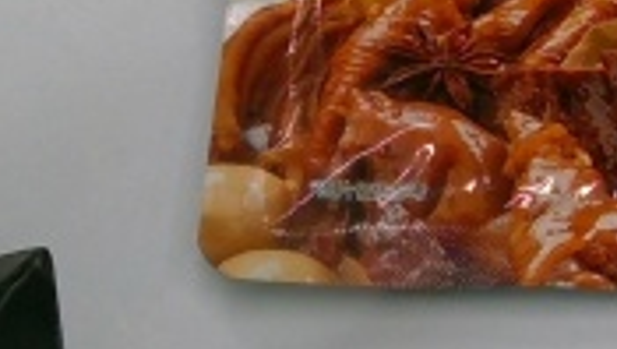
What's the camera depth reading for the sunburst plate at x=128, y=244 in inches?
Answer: I'd need a view that shows the sunburst plate, and this one doesn't.
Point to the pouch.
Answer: x=527, y=107
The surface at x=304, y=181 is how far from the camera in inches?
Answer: The camera is 6.7 in from the surface at x=304, y=181.
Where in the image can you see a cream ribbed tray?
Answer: I can't answer that: there isn't a cream ribbed tray in the photo.
